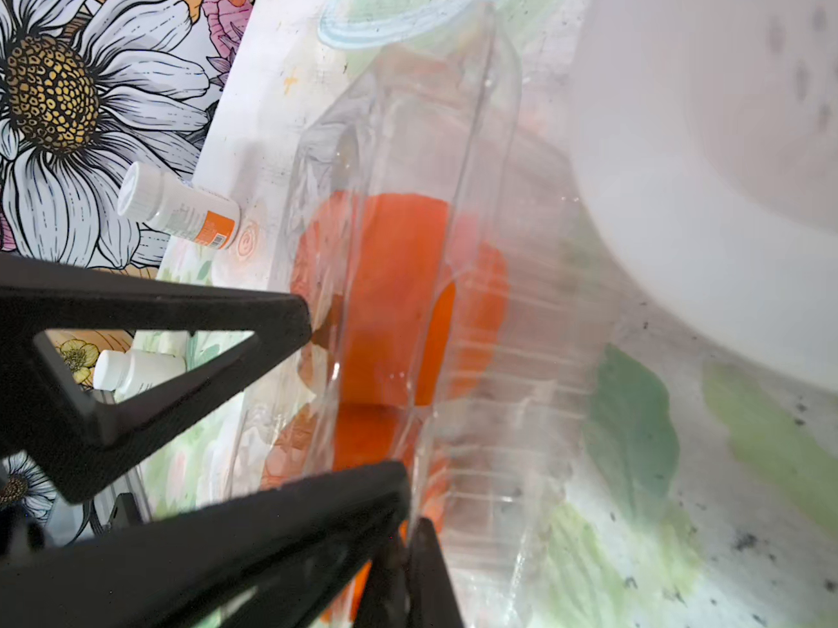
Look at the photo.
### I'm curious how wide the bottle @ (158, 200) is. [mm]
around 37 mm

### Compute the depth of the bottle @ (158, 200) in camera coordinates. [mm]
around 320 mm

